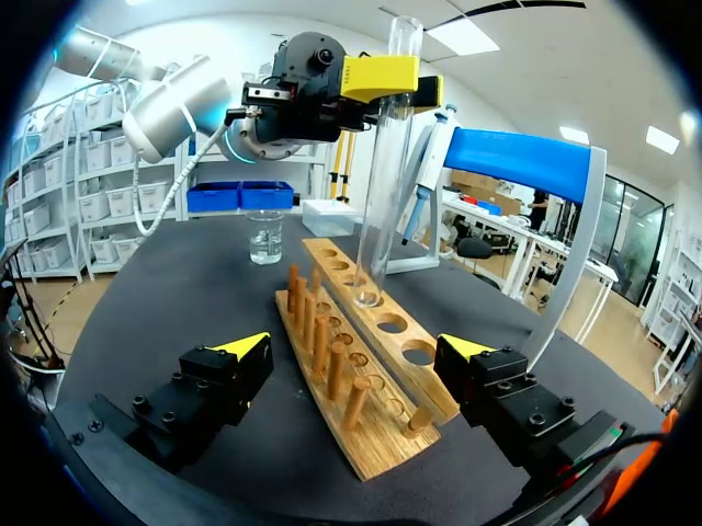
which farther the spot at pixel x=506, y=240 or the spot at pixel x=237, y=270: spot at pixel x=506, y=240
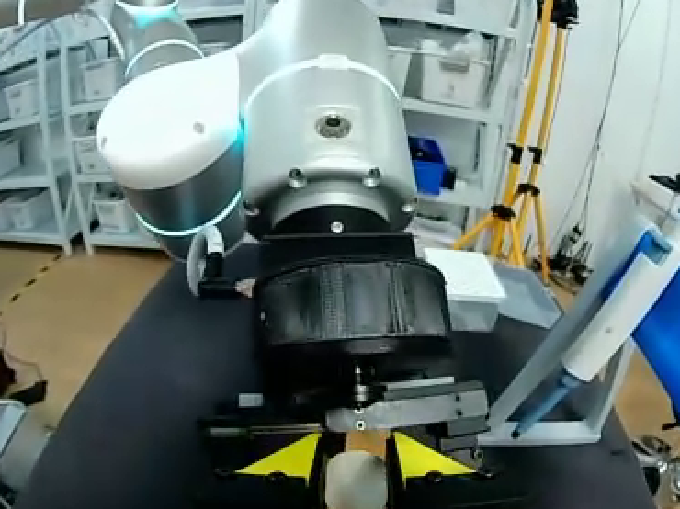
which farther the spot at pixel x=171, y=203 or the spot at pixel x=596, y=61: spot at pixel x=596, y=61
